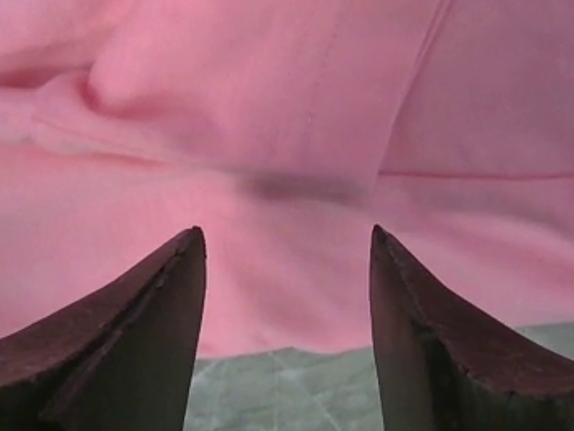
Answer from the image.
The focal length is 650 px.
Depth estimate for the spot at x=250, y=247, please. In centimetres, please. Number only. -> 18.2
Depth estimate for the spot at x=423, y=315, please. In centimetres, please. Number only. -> 9.5
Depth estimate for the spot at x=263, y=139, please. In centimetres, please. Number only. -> 16.4
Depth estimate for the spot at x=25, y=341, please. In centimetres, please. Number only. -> 8.8
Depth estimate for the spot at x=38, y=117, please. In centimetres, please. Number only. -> 16.7
